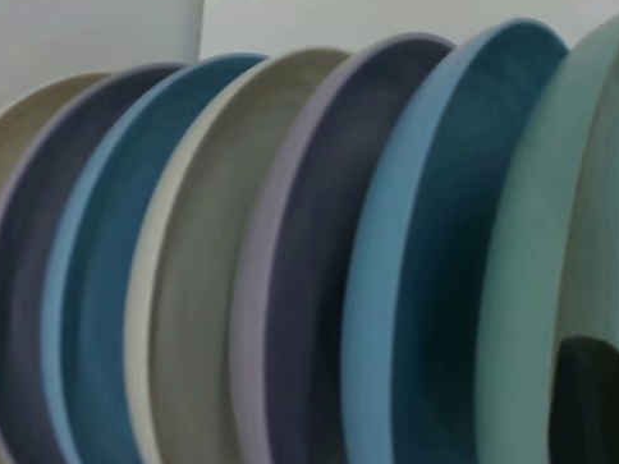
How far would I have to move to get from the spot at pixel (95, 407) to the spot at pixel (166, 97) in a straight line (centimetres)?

about 10.6 centimetres

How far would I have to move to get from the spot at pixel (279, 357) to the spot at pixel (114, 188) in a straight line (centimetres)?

about 8.8 centimetres

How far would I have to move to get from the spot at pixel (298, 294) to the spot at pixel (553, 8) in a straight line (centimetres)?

about 23.5 centimetres

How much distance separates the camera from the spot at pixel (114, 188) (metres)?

about 0.262 metres

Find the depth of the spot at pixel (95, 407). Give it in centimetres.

about 25.7 centimetres

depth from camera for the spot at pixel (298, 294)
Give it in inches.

about 8.7 inches

